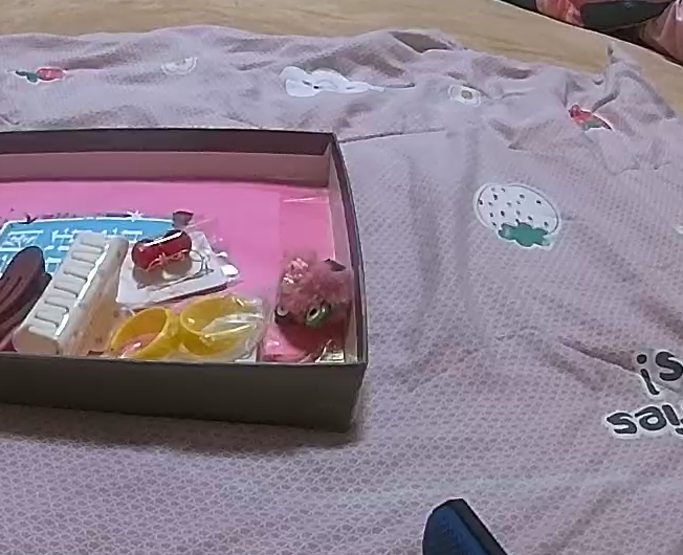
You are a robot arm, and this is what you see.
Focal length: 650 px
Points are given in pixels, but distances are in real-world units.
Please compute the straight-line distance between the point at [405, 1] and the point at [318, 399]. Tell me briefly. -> Estimated: 92.1 centimetres.
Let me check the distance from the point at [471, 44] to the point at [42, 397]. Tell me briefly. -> Roughly 74.8 centimetres in a straight line.
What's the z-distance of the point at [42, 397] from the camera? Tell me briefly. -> I'd say 26.3 centimetres.
